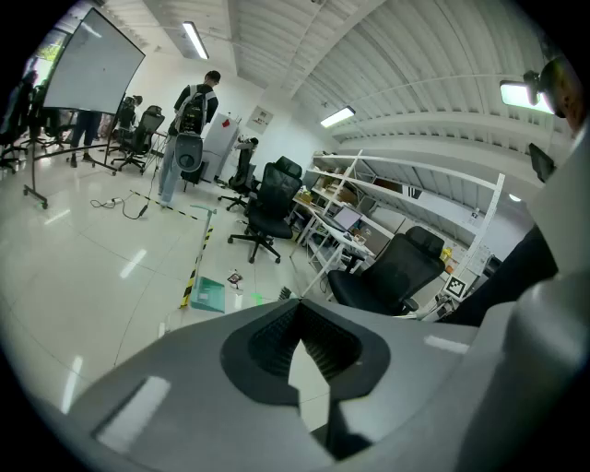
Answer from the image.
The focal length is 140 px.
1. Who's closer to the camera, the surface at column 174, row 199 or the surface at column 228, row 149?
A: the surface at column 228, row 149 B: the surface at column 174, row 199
B
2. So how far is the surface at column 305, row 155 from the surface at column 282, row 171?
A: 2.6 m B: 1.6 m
A
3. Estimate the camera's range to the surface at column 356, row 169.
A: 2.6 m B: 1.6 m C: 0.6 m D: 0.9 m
A
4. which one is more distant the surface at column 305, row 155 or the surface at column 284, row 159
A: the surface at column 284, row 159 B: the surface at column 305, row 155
B
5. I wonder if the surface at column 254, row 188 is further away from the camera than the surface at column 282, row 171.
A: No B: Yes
B
